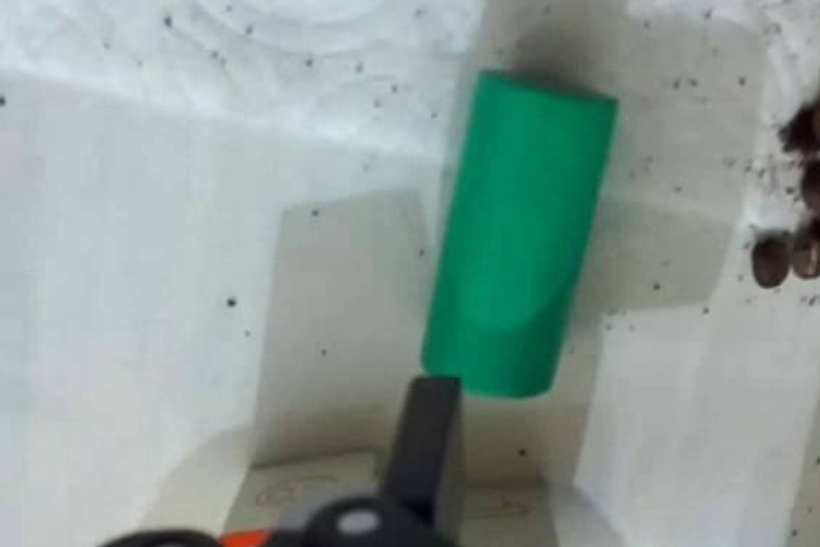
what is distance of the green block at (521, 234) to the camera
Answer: 19.9 centimetres
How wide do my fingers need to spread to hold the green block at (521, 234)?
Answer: 2.7 centimetres
